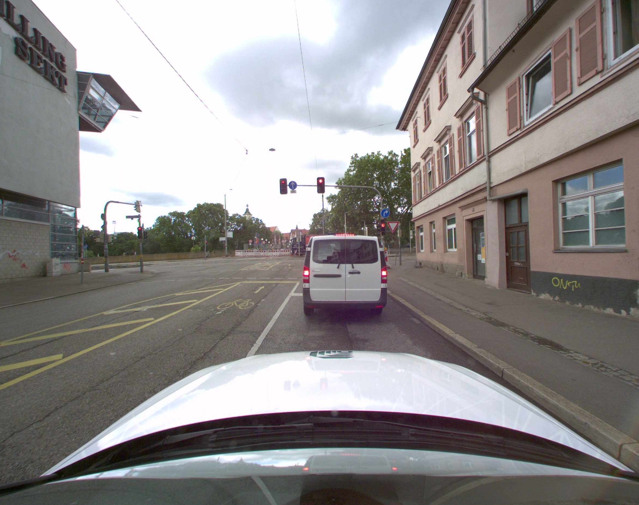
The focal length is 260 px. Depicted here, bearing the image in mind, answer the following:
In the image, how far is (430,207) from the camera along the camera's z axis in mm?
15444

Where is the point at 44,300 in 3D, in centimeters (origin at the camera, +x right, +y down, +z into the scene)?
(-1006, 174, 1001)

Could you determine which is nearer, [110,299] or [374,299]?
[374,299]

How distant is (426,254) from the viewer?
655 inches

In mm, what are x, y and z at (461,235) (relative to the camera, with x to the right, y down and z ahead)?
(6367, -753, 11530)

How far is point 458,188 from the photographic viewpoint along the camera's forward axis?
11719mm

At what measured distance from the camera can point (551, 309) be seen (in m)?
5.92

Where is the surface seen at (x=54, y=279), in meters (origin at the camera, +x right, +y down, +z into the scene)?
(-14.97, 1.52, 15.40)

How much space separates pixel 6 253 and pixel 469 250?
23377 millimetres

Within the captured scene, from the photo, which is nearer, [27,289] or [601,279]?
[601,279]

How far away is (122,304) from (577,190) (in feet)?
41.1

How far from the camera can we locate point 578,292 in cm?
601

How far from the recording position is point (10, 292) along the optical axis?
11413 millimetres

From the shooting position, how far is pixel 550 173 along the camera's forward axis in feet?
21.8

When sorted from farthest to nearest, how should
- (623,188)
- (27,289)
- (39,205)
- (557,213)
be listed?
(39,205), (27,289), (557,213), (623,188)

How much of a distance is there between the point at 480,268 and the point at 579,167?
19.7 feet

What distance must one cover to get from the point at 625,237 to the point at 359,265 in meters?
5.23

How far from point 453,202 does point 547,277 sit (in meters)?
6.04

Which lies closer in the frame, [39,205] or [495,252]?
[495,252]

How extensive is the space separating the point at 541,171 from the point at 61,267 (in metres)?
26.3

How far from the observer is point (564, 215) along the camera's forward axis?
6.48 m

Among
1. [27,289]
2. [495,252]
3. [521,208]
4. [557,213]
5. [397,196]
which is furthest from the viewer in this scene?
[397,196]

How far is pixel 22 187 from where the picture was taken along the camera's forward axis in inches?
566
